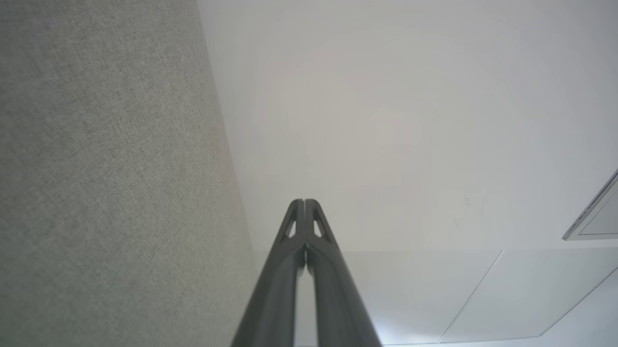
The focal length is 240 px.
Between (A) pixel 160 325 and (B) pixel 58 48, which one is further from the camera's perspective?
(A) pixel 160 325

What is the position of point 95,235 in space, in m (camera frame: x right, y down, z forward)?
(-0.124, 0.042, 0.135)

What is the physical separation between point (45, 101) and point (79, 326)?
0.401ft

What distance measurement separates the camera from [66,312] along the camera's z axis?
0.381ft

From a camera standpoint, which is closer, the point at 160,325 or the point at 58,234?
the point at 58,234

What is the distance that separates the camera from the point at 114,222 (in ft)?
0.482

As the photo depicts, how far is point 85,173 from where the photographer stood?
0.130m

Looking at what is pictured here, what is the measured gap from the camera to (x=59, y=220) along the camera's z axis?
0.115 m

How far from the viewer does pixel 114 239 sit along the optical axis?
146mm

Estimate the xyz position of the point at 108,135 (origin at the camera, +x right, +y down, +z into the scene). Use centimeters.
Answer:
(-12.5, -1.9, 14.6)

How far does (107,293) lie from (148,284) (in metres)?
0.035

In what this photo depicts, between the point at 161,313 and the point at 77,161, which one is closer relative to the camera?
the point at 77,161

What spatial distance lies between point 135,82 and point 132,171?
6.5 centimetres

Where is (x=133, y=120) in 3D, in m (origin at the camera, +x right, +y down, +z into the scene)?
(-0.123, -0.032, 0.166)

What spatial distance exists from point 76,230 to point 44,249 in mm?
17

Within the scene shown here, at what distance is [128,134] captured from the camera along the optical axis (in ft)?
0.525

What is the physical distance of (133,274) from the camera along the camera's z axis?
160 mm

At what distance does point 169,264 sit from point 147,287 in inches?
1.09

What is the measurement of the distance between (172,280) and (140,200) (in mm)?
81

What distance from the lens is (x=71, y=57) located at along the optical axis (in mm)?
123

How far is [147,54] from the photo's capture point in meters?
0.181
